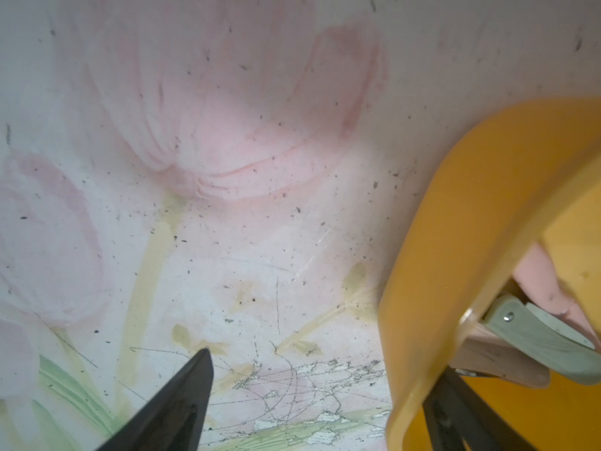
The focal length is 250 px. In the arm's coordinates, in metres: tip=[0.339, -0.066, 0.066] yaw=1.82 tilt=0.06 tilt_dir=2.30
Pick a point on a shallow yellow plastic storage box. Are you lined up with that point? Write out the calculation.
Shallow yellow plastic storage box: at (599, 213)
Spot straight below the gripper: (312, 276)
Error right in the image ≈ 0.142 m
Error up in the image ≈ 0.035 m
Image right, in the arm's axes = (cos(yaw), sin(yaw)) = (cos(1.82), sin(1.82)) = (-0.247, 0.969)
Image up, in the arm's axes = (-sin(yaw), cos(yaw)) = (-0.969, -0.247)
Move = error right × image right + error up × image up = 0.142 × (-0.247, 0.969) + 0.035 × (-0.969, -0.247) = (-0.069, 0.129) m
New position = tip + move = (0.339, -0.066) + (-0.069, 0.129) = (0.270, 0.063) m
Distance to move = √((-0.069)² + 0.129²) = 0.146 m
Lined up (within 0.02 m)? 0.146 ≥ 0.02, so no
